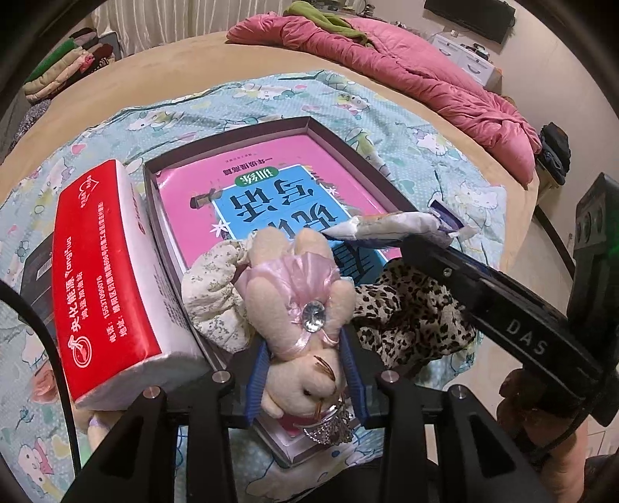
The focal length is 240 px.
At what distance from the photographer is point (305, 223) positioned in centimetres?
22.5

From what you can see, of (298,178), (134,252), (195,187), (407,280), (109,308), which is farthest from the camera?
(298,178)

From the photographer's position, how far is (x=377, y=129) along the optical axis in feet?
1.125

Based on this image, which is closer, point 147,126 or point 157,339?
point 157,339

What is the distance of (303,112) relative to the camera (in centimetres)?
34.6

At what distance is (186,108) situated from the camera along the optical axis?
12.48 inches

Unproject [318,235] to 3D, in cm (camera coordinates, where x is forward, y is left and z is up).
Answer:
(13.5, -0.6, 2.0)

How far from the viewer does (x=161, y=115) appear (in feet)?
0.972

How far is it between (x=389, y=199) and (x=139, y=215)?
0.810 feet

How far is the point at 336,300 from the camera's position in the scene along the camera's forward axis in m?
0.119

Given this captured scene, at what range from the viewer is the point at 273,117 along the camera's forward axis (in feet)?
1.055

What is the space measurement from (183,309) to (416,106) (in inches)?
27.01

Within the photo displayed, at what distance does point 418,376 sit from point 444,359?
0.121 feet

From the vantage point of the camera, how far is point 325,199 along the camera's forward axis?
246 millimetres

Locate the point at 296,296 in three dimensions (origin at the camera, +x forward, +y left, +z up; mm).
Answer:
(114, 5, -12)

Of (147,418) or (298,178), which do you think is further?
(298,178)

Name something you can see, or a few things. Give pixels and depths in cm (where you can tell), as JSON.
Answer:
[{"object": "tissue packet", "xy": [390, 228]}, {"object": "beige plush rabbit", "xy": [297, 286], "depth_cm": 11.5}, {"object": "pink quilt", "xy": [406, 66]}, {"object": "black box", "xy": [35, 266]}, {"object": "leopard-print cloth", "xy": [406, 313], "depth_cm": 15.4}, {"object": "shallow purple box", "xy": [332, 142], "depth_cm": 27.4}]

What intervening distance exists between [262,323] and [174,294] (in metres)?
0.090
